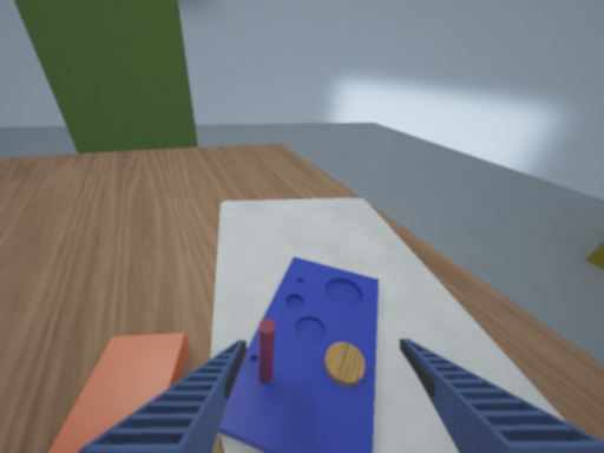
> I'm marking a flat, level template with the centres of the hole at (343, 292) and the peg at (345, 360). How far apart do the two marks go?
8 cm
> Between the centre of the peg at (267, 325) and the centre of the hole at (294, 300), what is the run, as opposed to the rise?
8 cm
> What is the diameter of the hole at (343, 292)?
4 cm
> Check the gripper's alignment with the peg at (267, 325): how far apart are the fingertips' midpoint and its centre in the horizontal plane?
4 cm
